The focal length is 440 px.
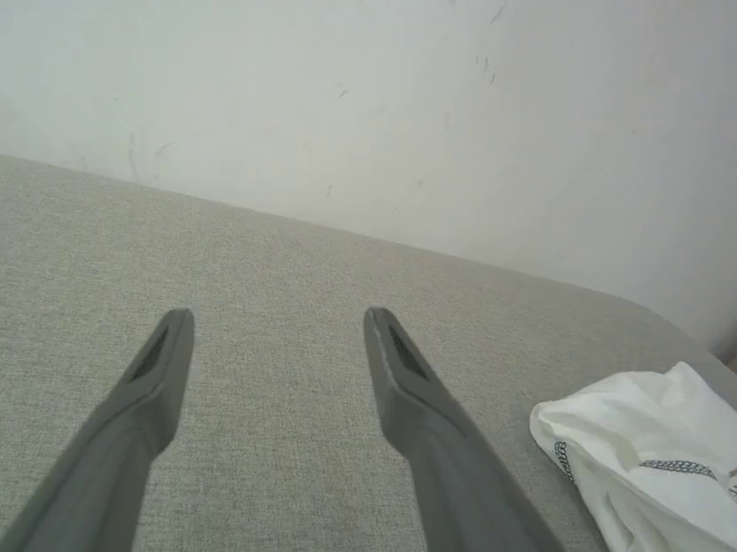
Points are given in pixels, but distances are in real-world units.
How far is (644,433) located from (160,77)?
1.747 feet

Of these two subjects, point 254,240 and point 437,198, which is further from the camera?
point 437,198

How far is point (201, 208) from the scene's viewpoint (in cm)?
38.1

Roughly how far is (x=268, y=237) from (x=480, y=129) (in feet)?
1.211

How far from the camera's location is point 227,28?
447 millimetres

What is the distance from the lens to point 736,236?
0.874m

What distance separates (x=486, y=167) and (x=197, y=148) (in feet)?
1.308

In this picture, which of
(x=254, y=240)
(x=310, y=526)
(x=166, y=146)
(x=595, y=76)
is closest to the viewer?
(x=310, y=526)

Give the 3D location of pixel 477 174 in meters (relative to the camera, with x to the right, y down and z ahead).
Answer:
(0.152, -0.146, 0.649)

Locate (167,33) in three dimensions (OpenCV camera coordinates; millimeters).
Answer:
(-216, -264, 431)

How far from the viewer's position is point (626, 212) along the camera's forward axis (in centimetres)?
76.9

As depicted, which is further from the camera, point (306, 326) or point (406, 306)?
point (406, 306)

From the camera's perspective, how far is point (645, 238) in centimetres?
81.6

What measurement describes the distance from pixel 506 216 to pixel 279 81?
0.403 m

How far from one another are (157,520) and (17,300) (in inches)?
5.61

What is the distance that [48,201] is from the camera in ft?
0.953

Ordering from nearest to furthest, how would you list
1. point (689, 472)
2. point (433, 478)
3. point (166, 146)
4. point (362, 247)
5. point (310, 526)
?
point (433, 478)
point (310, 526)
point (689, 472)
point (362, 247)
point (166, 146)

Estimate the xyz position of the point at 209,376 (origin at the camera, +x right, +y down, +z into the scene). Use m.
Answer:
(-0.084, 0.053, 0.223)

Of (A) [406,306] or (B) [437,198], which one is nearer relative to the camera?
(A) [406,306]

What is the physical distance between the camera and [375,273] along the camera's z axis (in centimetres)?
38.9

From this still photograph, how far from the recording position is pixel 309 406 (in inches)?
9.26

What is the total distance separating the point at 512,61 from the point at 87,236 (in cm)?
52.9

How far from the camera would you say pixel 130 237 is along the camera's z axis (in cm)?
29.0
